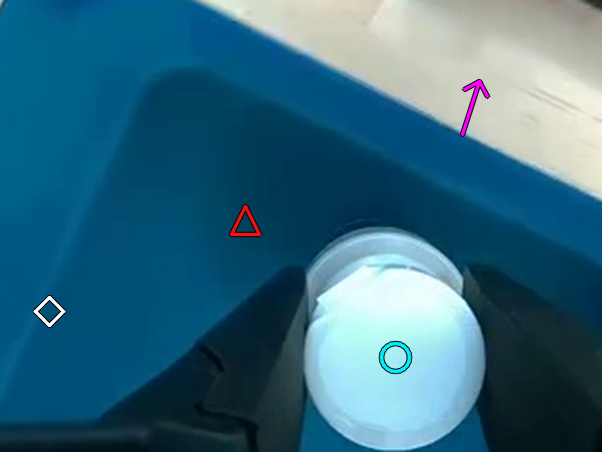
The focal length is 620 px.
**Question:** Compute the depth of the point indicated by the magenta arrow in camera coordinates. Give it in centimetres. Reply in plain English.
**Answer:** It's about 18.7 centimeters away.

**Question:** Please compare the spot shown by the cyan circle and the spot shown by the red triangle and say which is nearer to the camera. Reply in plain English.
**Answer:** The spot shown by the cyan circle, by the look of it.

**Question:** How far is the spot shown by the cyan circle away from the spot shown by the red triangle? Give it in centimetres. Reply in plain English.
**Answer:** Best guess: 11.3 centimeters.

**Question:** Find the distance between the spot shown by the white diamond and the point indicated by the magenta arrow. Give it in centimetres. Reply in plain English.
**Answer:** About 15.7 centimeters, straight-line.

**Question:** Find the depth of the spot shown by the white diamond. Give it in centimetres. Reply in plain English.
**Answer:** The spot shown by the white diamond sits about 20.9 centimeters away.

